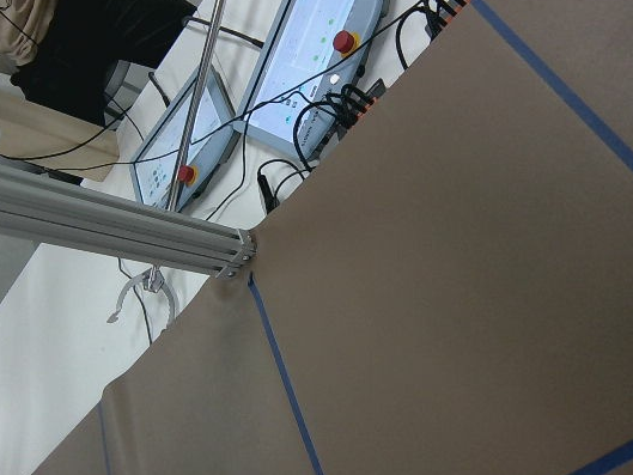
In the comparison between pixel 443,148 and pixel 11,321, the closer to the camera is pixel 443,148.
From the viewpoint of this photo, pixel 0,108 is 1.1 m away.
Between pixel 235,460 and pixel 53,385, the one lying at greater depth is pixel 53,385.
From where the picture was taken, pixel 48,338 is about 1.4 m away.
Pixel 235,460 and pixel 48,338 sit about 0.9 m from each other.
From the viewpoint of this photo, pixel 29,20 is 1.4 m away.
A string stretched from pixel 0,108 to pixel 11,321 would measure 0.7 m.
